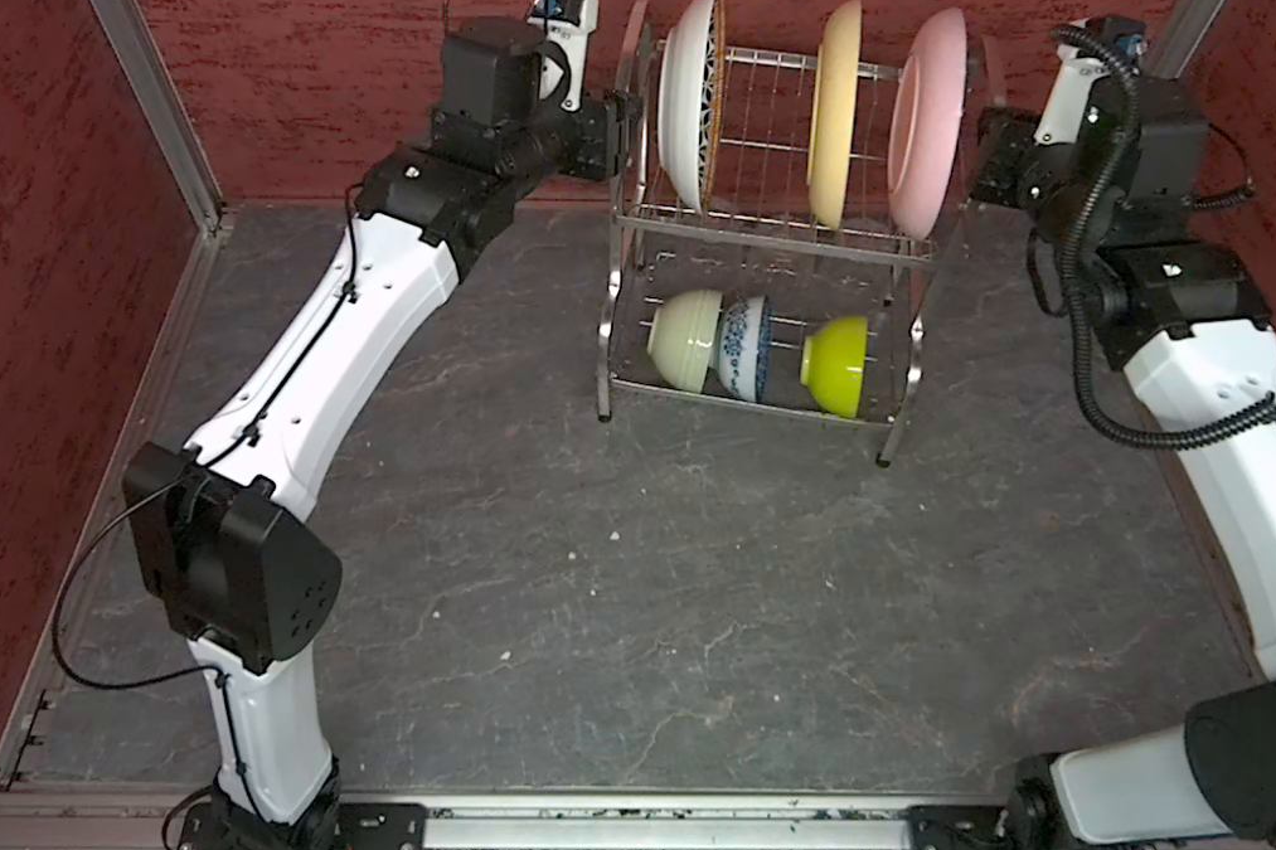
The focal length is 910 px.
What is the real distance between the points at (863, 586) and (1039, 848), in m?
0.27
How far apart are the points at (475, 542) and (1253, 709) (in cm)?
66.4
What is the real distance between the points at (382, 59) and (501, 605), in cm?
63.2
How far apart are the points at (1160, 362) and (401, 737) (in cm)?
68.2
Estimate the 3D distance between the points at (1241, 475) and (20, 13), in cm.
104.3
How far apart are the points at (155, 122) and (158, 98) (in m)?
0.04
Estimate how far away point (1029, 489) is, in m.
0.98
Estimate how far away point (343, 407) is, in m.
0.52
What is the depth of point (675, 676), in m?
0.85
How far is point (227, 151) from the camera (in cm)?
120.1
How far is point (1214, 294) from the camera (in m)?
0.52
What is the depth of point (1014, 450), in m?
1.00
